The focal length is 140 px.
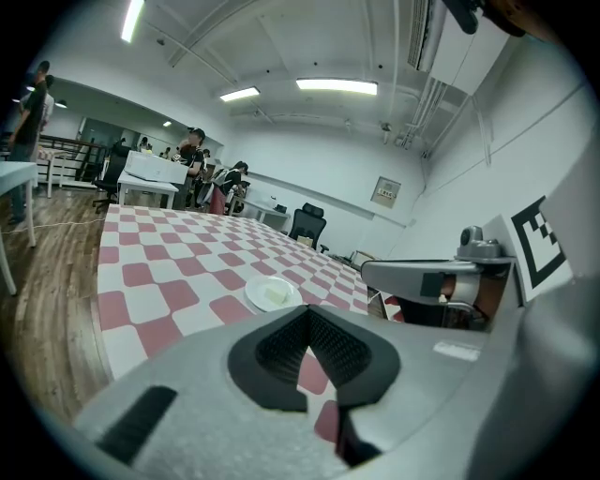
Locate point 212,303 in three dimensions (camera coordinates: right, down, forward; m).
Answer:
(-0.185, 0.133, 0.242)

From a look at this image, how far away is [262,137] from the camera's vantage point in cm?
349.0

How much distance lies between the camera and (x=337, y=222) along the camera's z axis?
115.18 inches

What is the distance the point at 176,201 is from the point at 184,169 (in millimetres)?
430

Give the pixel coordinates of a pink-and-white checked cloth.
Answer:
(170, 253)

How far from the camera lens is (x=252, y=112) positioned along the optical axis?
10.229ft

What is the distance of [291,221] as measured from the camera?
3.313 m

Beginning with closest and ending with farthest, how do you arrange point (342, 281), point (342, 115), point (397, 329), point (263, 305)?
point (397, 329) → point (263, 305) → point (342, 281) → point (342, 115)

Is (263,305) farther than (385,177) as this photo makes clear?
No

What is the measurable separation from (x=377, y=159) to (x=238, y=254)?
3.182 m

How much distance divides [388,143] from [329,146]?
129.8 centimetres

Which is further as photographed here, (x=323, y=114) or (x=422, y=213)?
(x=323, y=114)

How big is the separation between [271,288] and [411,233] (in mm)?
2672

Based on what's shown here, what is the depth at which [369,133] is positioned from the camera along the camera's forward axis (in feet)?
8.195

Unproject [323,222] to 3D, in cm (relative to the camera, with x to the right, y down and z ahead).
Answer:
(31.3, -23.4, 217.8)

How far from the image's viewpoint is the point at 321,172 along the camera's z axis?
9.727 ft

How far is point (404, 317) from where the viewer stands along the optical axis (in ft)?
0.392

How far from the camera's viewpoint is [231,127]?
12.010 feet
